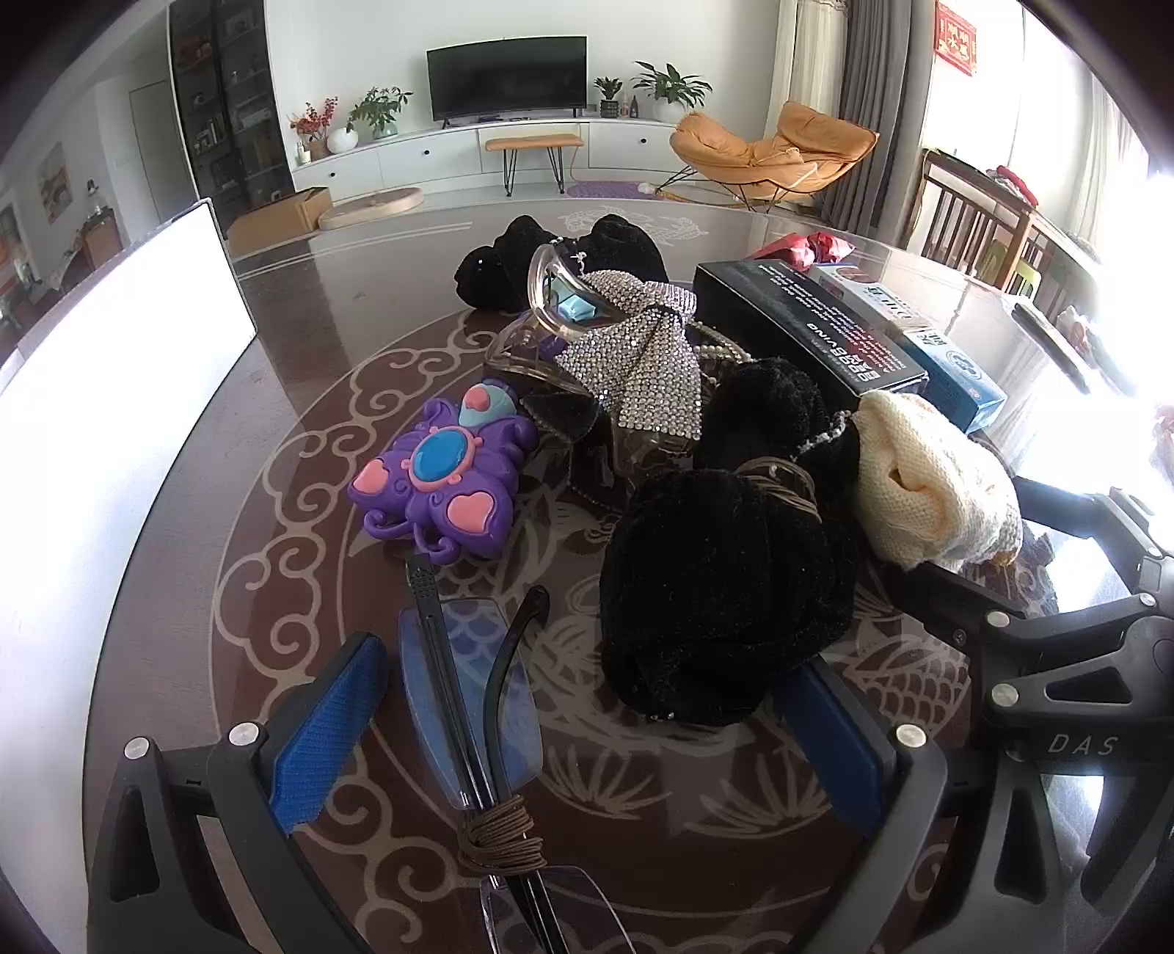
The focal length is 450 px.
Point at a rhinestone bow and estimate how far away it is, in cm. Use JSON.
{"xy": [637, 365], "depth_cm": 11.1}
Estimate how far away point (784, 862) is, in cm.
7.6
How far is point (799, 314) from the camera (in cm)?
15.3
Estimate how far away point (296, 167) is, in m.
1.741
